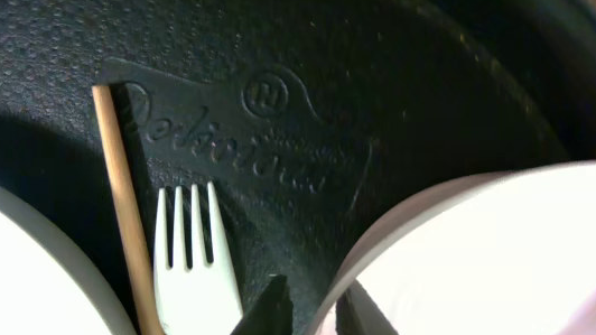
Distance of the spot at pixel [158, 106] from the lens?
[A] 5.1 cm [B] 11.2 cm
B
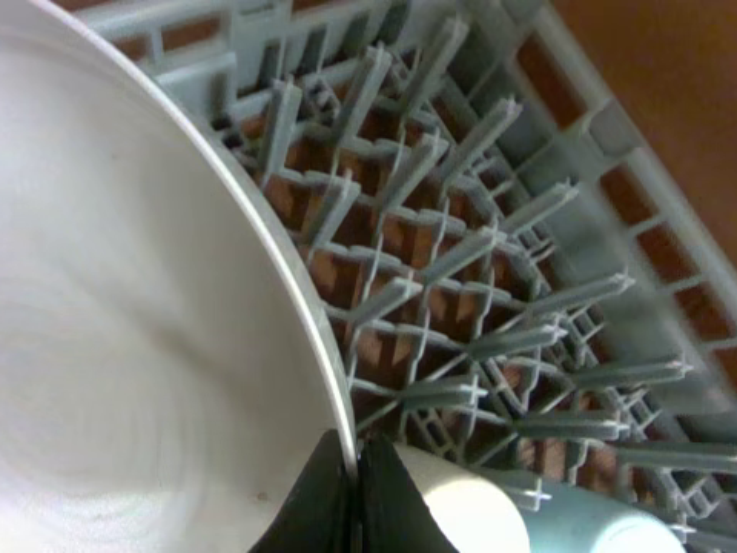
Distance of the spot at pixel [449, 318] from the lens?
[A] 31.5 cm [B] 18.4 cm
A
